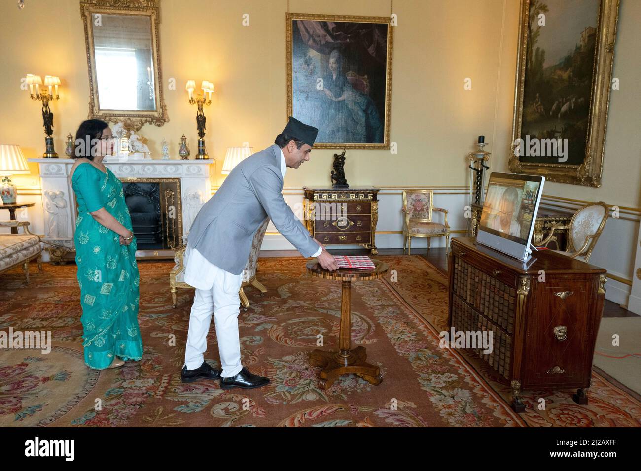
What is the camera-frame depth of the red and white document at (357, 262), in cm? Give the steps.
Opposite edges: (335, 261), (374, 262)
Physical size across the line of sight ≈ 25.9 cm
Apparent size = √((374 - 335)² + (262 - 261)²) = 39 px
Focal length ≈ 430 px
Distance = focal length · physical size / apparent size = 430 · 25.9 / 39 = 285.6 cm
